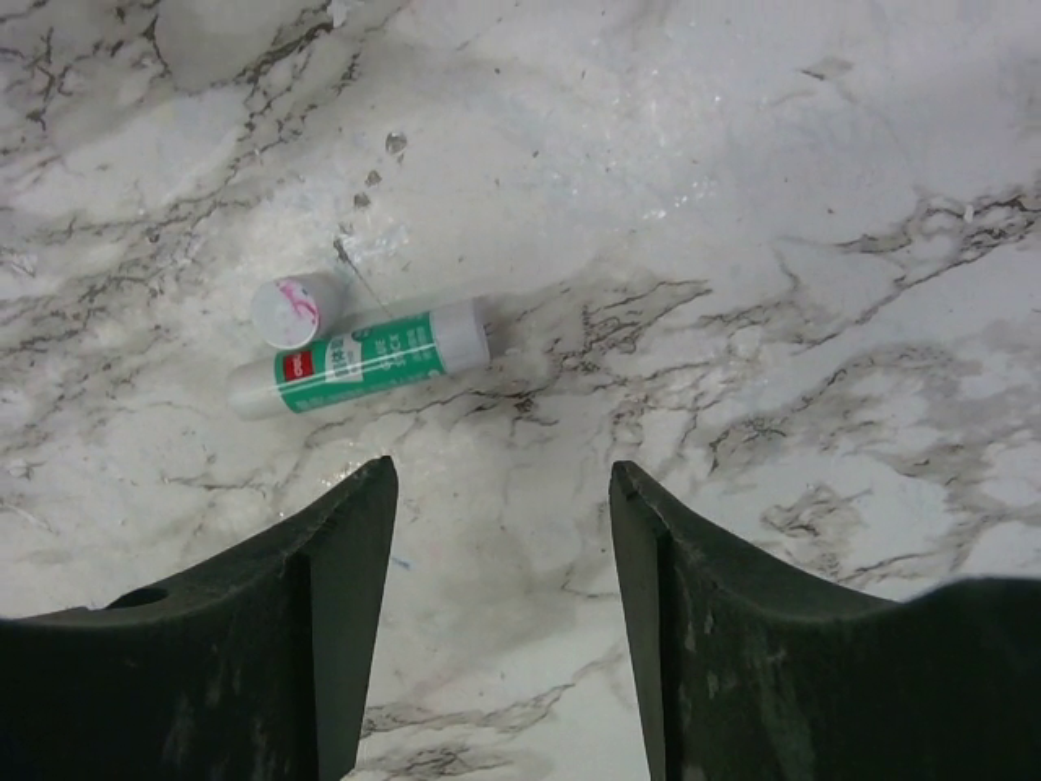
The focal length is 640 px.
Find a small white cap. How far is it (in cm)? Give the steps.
Position in the image: (298, 308)
Endpoints: (252, 319), (345, 303)
Span in pixels = sqrt((345 - 252)**2 + (319 - 303)**2) = 94 px
Real span ~ 2.8 cm
Distance = focal length * real span / span in pixels = 640 * 2.8 / 94 = 19.1 cm
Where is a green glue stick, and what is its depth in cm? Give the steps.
Position in the image: (384, 357)
Endpoints: (227, 398), (484, 330)
Span in pixels = sqrt((484 - 227)**2 + (398 - 330)**2) = 266 px
Real span ~ 7.9 cm
Distance = focal length * real span / span in pixels = 640 * 7.9 / 266 = 19.0 cm
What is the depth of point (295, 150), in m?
0.184
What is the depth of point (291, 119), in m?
0.182
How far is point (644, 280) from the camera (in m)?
0.194
